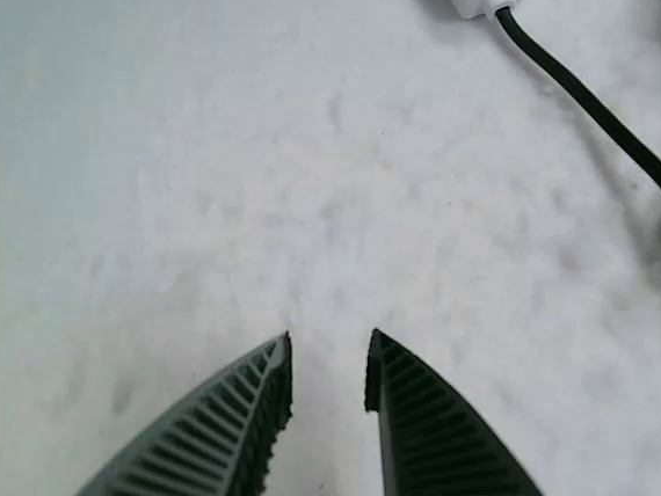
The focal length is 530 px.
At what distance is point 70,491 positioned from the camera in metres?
0.159

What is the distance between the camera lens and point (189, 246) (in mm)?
182

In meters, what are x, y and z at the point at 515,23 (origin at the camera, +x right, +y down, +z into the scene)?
(0.061, -0.074, 0.177)

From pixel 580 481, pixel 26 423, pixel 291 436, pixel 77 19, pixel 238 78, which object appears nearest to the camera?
pixel 580 481

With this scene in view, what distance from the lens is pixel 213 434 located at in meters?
0.093

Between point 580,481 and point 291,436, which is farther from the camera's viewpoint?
point 291,436

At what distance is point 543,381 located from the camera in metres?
0.138

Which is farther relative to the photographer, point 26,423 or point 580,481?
point 26,423

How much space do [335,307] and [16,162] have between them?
156 millimetres

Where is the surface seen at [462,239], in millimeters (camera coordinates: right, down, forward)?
(39, -3, 158)

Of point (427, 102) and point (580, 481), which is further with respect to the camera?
point (427, 102)

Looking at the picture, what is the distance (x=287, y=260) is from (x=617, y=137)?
102mm

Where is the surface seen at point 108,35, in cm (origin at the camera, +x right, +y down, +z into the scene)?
(-9.9, -9.5, 23.2)

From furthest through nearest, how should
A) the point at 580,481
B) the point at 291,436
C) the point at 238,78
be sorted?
the point at 238,78, the point at 291,436, the point at 580,481

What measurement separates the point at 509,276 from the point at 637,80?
7.3 cm

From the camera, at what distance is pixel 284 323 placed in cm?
16.2

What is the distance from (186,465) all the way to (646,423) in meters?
0.108

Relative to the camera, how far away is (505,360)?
0.467ft

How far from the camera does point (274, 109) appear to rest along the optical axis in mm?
194

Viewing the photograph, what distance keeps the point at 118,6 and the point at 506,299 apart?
210 mm

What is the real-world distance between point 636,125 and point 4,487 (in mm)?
224

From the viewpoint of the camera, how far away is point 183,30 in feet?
0.724

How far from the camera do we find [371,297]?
0.158 metres
